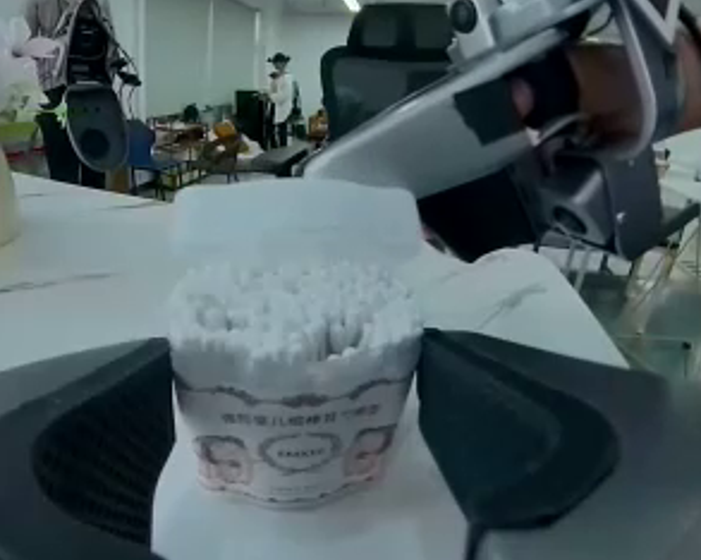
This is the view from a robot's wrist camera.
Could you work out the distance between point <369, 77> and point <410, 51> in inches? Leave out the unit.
6.1

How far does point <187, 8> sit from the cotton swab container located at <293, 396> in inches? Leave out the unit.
172.0

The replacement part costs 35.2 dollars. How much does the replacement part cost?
35.2 dollars

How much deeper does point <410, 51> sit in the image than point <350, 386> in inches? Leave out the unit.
33.5

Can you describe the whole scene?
In the foreground, two dark gripper fingers hold a container packed with white cotton swabs, its lid open, above a white table with grey veining. Behind it are a metallic robotic arm and a black office chair. Farther back, a person in a dark hat and a light top stands in a bright room with tables and chairs.

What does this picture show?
A gripper's two dark fingers are holding an open container of white cotton swabs over a white table, with a robotic arm and a room behind it.

